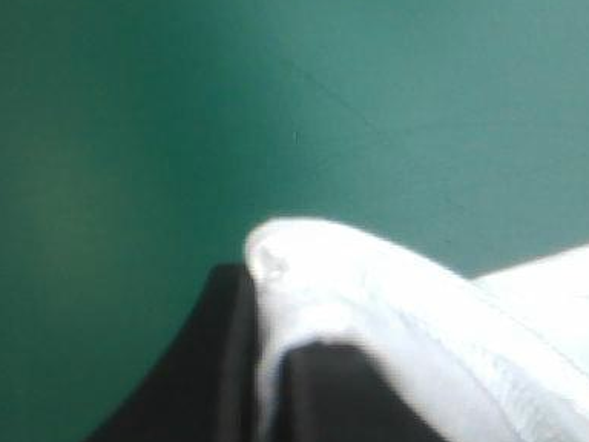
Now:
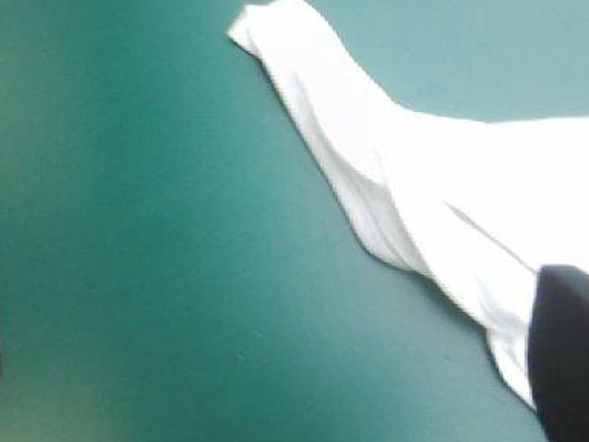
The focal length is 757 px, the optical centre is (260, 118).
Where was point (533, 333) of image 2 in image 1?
on the gripper
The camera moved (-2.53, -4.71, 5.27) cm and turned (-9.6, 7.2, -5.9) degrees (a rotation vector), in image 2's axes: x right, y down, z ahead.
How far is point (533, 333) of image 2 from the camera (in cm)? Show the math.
In image 1: it moves with the camera, so can't triangulate
Depth by eye ~ 11.9 cm
